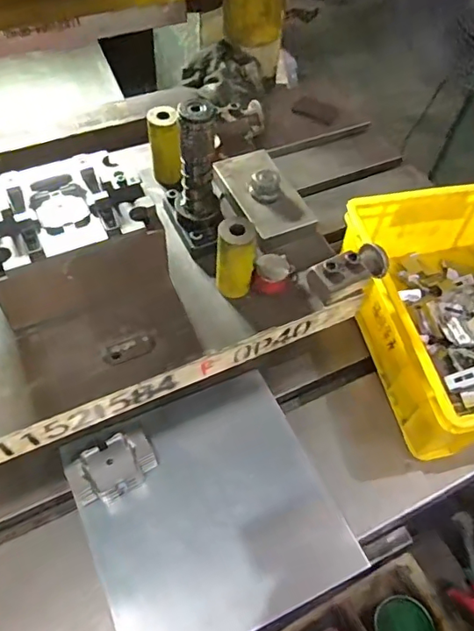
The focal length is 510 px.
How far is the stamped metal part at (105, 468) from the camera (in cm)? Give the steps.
Edge pixels: (71, 490), (153, 447)
True size ≈ 10.4 cm
Size in pixels = √((153 - 71)² + (490 - 447)²) = 93 px
Depth = focal length · true size / size in pixels = 510 · 10.4 / 93 = 57.0 cm
